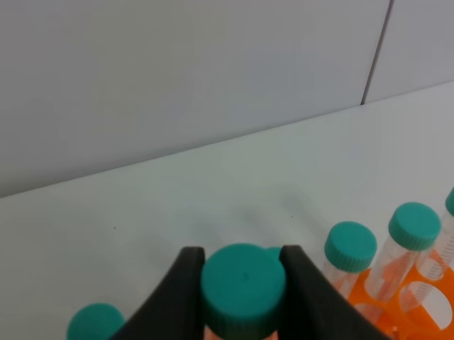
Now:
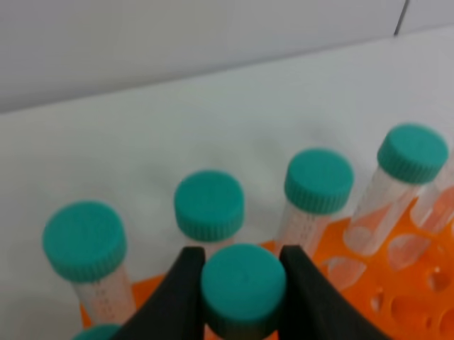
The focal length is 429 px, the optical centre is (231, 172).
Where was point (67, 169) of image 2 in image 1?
[68, 244]
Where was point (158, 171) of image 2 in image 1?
[150, 242]
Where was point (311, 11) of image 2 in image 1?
[284, 91]
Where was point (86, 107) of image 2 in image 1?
[85, 183]
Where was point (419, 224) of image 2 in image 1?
[371, 294]
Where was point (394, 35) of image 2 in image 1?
[361, 104]
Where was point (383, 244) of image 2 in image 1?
hidden
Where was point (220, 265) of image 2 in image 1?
moved
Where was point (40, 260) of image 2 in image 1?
[45, 331]
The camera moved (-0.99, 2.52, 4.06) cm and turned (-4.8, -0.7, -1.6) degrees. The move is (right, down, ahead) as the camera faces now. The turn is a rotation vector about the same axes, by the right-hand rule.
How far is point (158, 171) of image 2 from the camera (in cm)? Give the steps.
Same point in image 1: (150, 242)
Lens distortion: small
Without the rotation = (150, 242) rotated by (4.8, 0.7, 1.6) degrees = (155, 203)
Parallax in y = 203 - 171 = 32 px
Pixels from centre = 203 - 172 = 31 px
Depth = (focal length × move down - pixels from centre × move ahead) / parallax = (429 × 2.52 - 31 × 4.06) / 32 = (1081.08 - 125.86) / 32 = 955.22 / 32 = 29.9 cm
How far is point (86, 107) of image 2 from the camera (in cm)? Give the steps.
Same point in image 1: (85, 183)
Lens distortion: small
Without the rotation = (85, 183) rotated by (4.8, 0.7, 1.6) degrees = (91, 143)
Parallax in y = 143 - 107 = 36 px
Pixels from centre = 143 - 172 = -29 px
Depth = (focal length × move down - pixels from centre × move ahead) / parallax = (429 × 2.52 - (-29) × 4.06) / 36 = (1081.08 - (-117.74)) / 36 = 1198.82 / 36 = 33.3 cm
